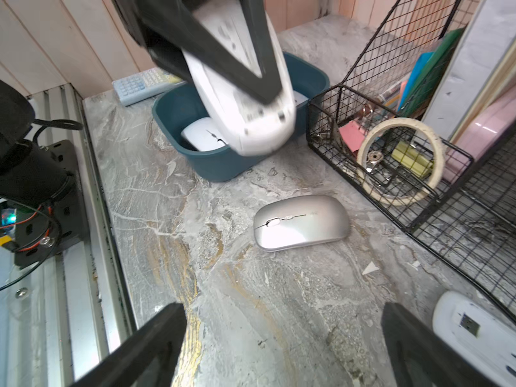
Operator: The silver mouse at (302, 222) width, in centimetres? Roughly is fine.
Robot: 6
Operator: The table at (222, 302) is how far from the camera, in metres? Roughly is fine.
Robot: 0.22
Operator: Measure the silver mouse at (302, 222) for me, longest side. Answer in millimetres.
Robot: 111
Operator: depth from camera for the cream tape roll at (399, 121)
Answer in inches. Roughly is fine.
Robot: 10
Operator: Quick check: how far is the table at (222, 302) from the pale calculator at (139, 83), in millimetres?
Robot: 442
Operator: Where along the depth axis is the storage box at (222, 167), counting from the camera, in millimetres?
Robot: 279
